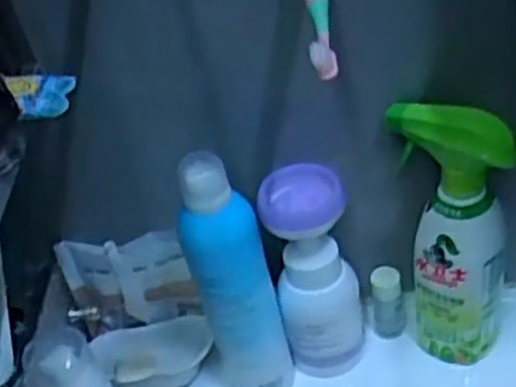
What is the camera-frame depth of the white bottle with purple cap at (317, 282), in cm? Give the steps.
Edges: (293, 163), (336, 375)
True size across the line of sight ≈ 17.8 cm
Size in pixels = √((336 − 293)² + (375 − 163)²) = 216 px
Focal length ≈ 790 px
Distance from the camera = focal length × true size ÷ size in pixels = 790 × 17.8 ÷ 216 = 65.1 cm
